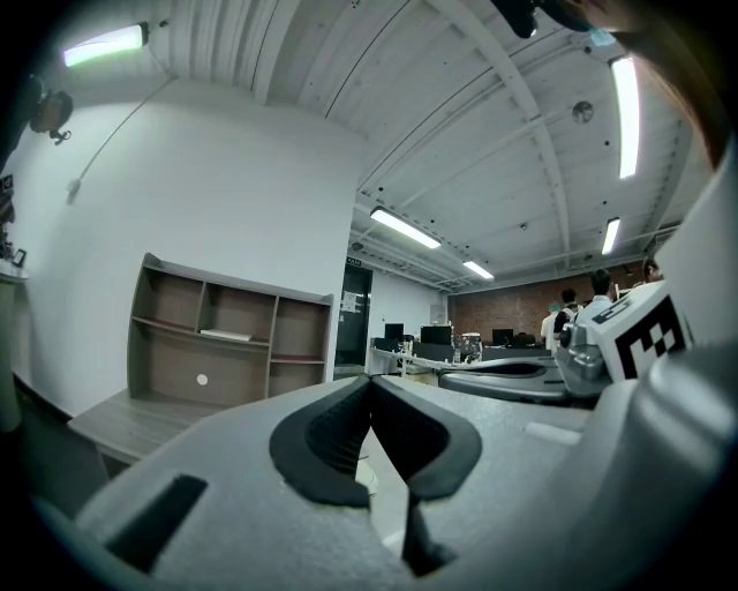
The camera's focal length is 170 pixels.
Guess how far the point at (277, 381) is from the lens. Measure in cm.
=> 73.4 cm
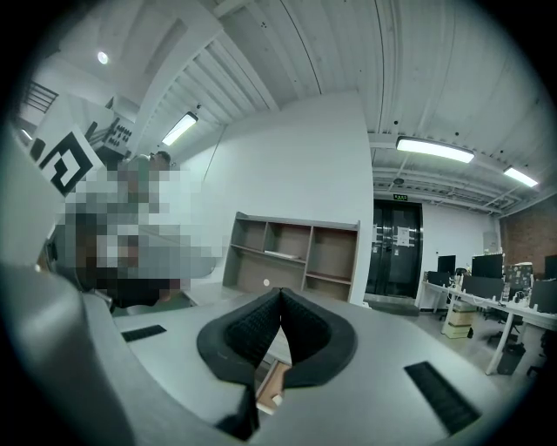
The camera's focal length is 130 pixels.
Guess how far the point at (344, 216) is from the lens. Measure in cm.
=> 79.4 cm
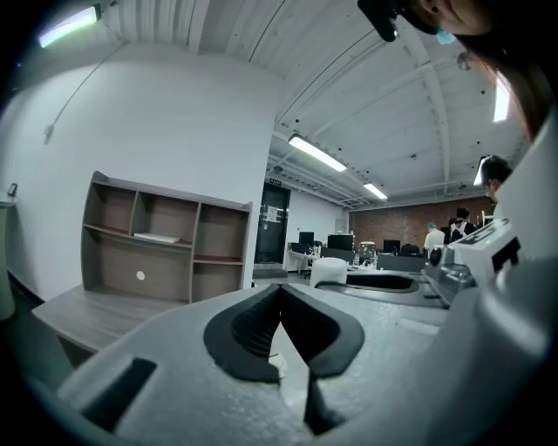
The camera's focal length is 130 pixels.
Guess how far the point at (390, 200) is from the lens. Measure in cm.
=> 403.5 cm
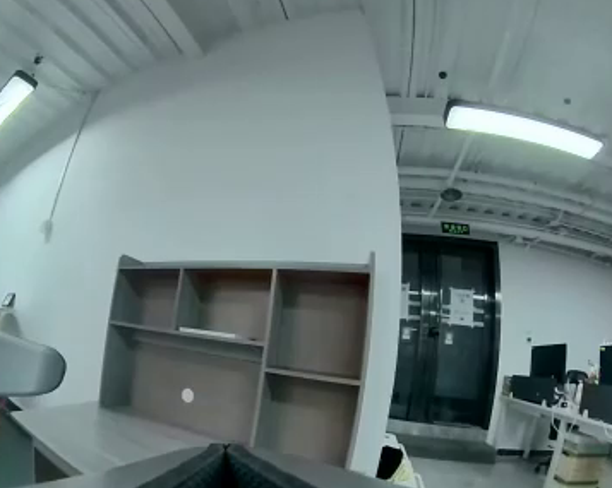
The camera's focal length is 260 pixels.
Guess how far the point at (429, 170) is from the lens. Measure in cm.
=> 254.2 cm
